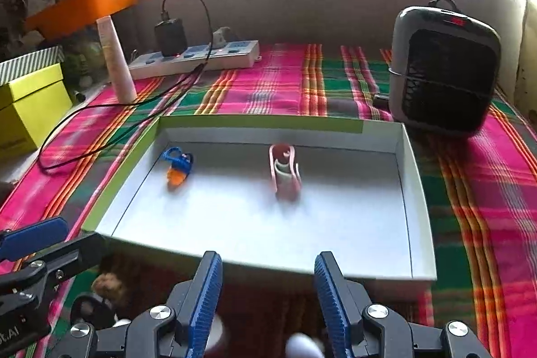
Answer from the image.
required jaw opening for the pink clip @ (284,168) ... 22mm
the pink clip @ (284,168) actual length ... 48mm
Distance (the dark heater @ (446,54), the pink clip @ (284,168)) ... 190mm
